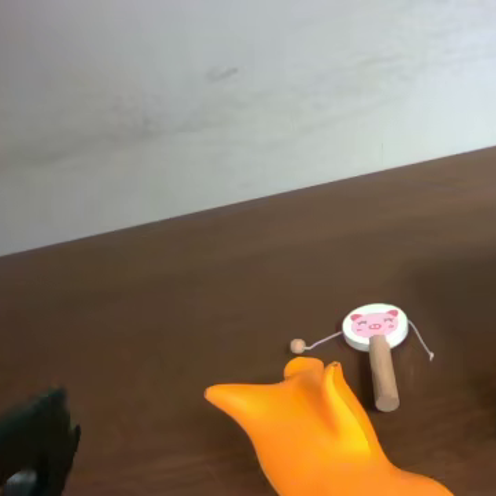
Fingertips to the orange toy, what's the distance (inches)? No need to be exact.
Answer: 5 inches.
